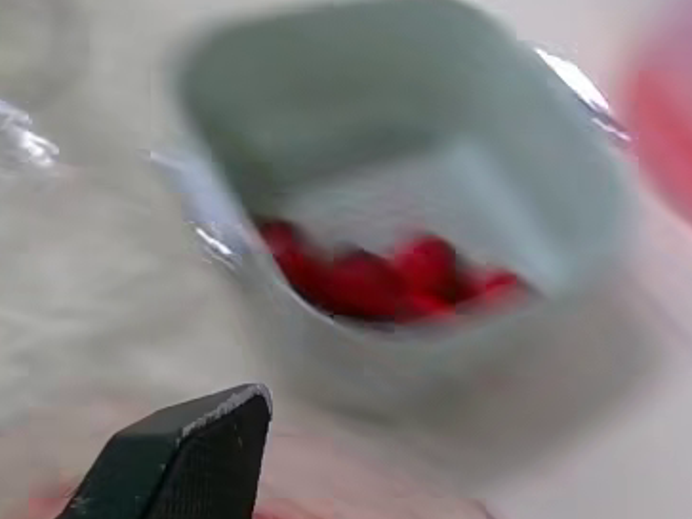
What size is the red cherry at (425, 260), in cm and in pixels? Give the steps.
Real size ≈ 2.8 cm
Edge pixels: (412, 241), (449, 296)
Size in pixels = √((449 − 412)² + (296 − 241)²) = 66 px
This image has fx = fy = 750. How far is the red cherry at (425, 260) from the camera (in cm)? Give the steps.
Depth = focal length × real size / size in pixels = 750 × 2.8 / 66 = 31.8 cm
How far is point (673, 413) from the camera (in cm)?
30.3
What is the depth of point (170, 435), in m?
0.074
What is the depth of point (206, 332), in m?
0.264
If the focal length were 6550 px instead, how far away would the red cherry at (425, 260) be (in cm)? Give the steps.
Depth = focal length × real size / size in pixels = 6550 × 2.8 / 66 = 277.9 cm
